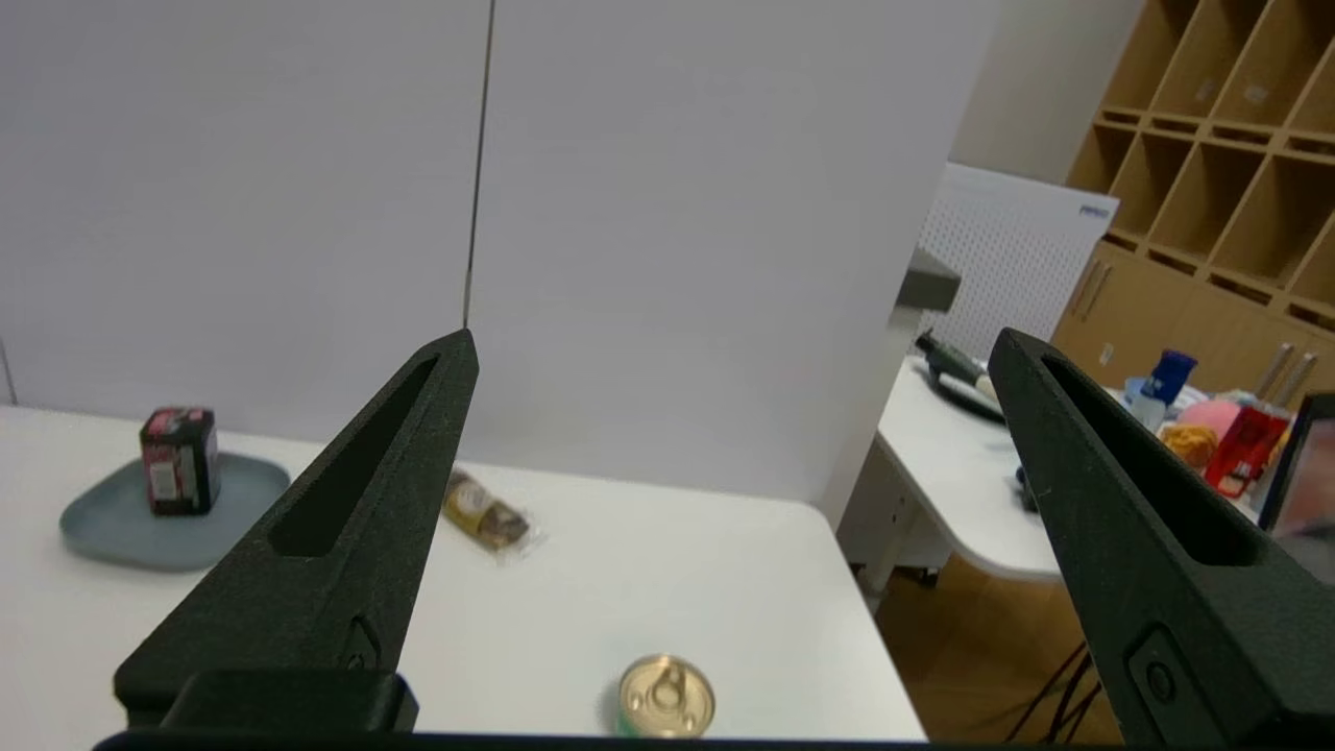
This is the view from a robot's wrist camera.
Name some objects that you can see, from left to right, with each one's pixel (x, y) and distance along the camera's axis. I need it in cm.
- gray plate: [113, 521], 52.4 cm
- black red box: [178, 444], 51.5 cm
- brown snack package: [483, 516], 59.2 cm
- tin can: [664, 696], 45.3 cm
- white pegboard: [1019, 247], 138.5 cm
- wooden cubby shelf: [1105, 149], 250.8 cm
- wooden cubby shelf: [1133, 63], 241.8 cm
- wooden cubby shelf: [1153, 164], 238.4 cm
- wooden cubby shelf: [1163, 256], 226.9 cm
- wooden cubby shelf: [1172, 125], 226.7 cm
- wooden cubby shelf: [1210, 188], 220.9 cm
- wooden cubby shelf: [1218, 32], 221.7 cm
- wooden cubby shelf: [1236, 134], 209.5 cm
- wooden cubby shelf: [1243, 286], 198.6 cm
- wooden cubby shelf: [1289, 202], 200.8 cm

